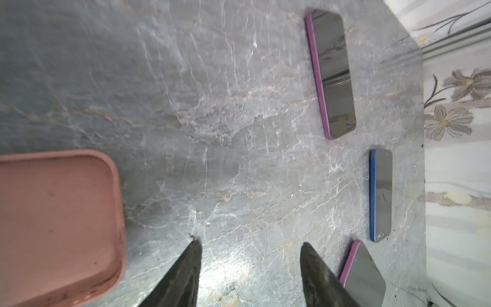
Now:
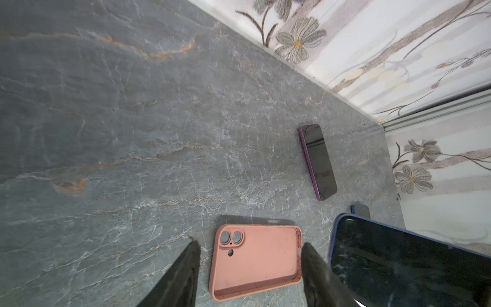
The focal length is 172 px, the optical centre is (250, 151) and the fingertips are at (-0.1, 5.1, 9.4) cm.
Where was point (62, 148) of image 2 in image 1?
out of view
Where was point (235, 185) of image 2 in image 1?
[167, 96]
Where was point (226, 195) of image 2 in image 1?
[142, 112]
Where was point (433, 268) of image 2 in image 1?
out of view
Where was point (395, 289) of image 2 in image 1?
out of view
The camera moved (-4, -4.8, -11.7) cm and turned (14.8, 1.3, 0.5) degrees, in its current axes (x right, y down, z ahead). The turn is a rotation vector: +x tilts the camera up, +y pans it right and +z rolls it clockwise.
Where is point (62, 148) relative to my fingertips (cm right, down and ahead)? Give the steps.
Match in image 1: out of view, so can't triangulate
Depth ≈ 15.0 cm
Right of the camera ≈ -16.6 cm
Down from the camera ≈ -0.3 cm
From the fingertips = (right, down, depth) - fingertips = (-16.6, -0.3, 15.0) - (-0.1, 5.1, 9.4) = (-16.5, -5.4, 5.6) cm
Would closing now pinch that exact spot? no
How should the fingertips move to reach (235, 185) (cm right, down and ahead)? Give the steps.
Match in image 1: (167, 96)
Lens distortion: small
Without the rotation = (167, 96) rotated by (-14.8, -1.3, -0.5) degrees = (166, 143)
Disparity in x = 166 - 235 = -69 px
Pixels from centre = 166 - 250 = -84 px
Depth = (focal length × move right - pixels from centre × move ahead) / disparity = (172 × (-4) - (-84) × (-11.7)) / (-69) = (-688 - 982.8) / (-69) = -1670.8 / (-69) = 24.2 cm
Right of the camera ≈ -2.2 cm
Down from the camera ≈ 4.5 cm
From the fingertips = (right, down, depth) - fingertips = (-2.2, 4.5, 24.2) - (-0.1, 5.1, 9.4) = (-2.1, -0.6, 14.8) cm
Would closing now pinch that exact spot? no
